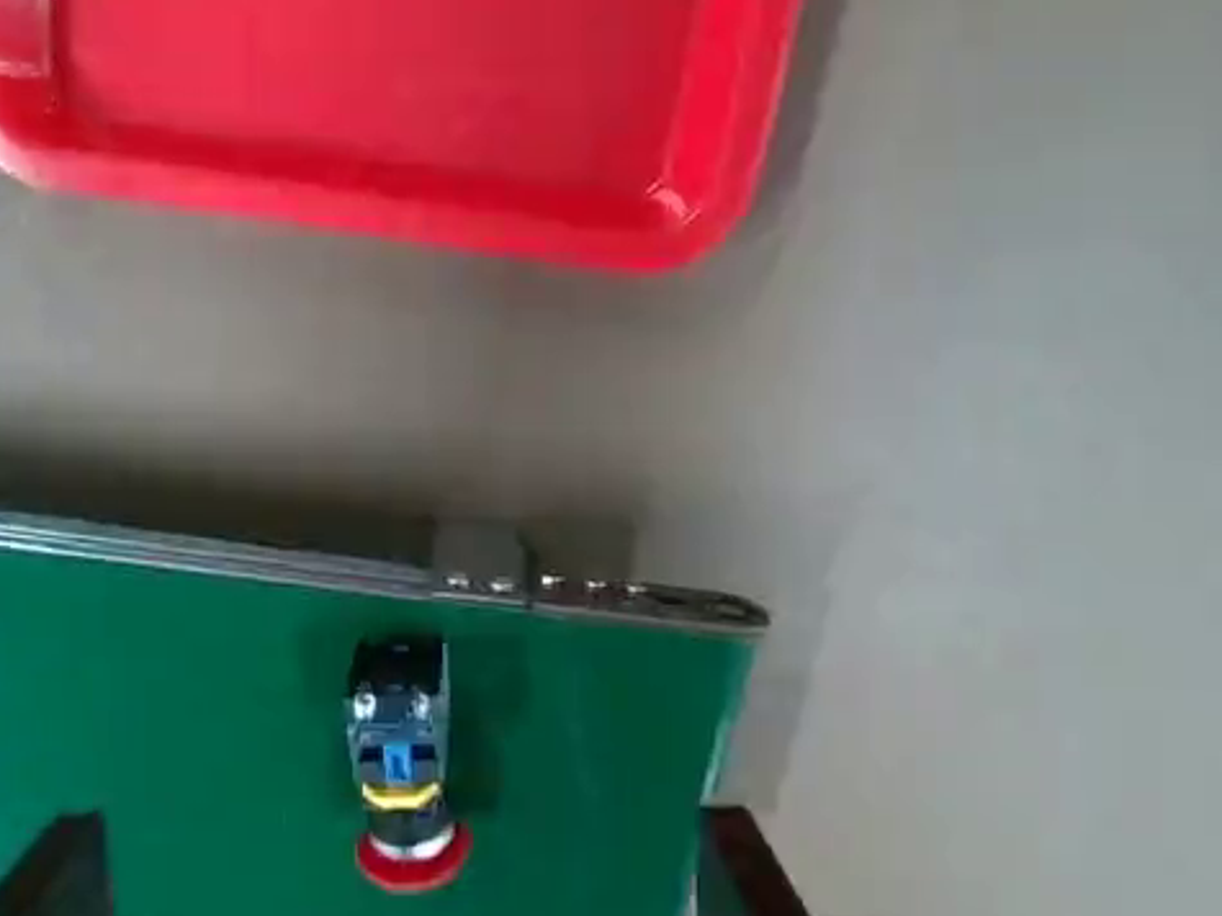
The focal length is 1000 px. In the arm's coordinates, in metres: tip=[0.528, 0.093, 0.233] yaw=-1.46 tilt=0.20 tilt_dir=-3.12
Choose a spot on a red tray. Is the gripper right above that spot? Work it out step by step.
Red tray: pixel (510, 50)
Going straight down, the gripper lands at: (456, 423)
Error right in the image: about 0.021 m
Error up in the image: about 0.131 m
Image right, in the arm's axes = (cos(yaw), sin(yaw)) = (cos(-1.46), sin(-1.46)) = (0.111, -0.994)
Image up, in the arm's axes = (-sin(yaw), cos(yaw)) = (0.994, 0.111)
Move = error right * image right + error up * image up = 0.021 * (0.111, -0.994) + 0.131 * (0.994, 0.111) = (0.133, -0.006) m
Target = tip + move = (0.528, 0.093) + (0.133, -0.006) = (0.661, 0.087) m
Distance to move = sqrt(0.133^2 + (-0.006)^2) = 0.133 m
Lined up (within 0.02 m)? 0.133 >= 0.02, so no
